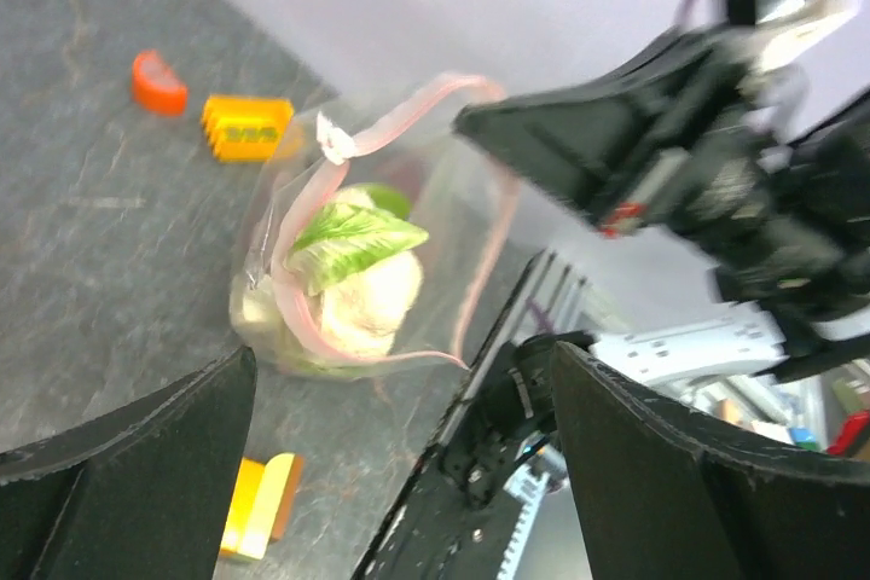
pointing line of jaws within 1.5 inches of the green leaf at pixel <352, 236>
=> no
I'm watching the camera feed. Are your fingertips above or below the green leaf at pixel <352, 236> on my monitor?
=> below
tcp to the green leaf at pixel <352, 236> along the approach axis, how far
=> 110 millimeters
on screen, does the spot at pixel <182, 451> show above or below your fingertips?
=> below
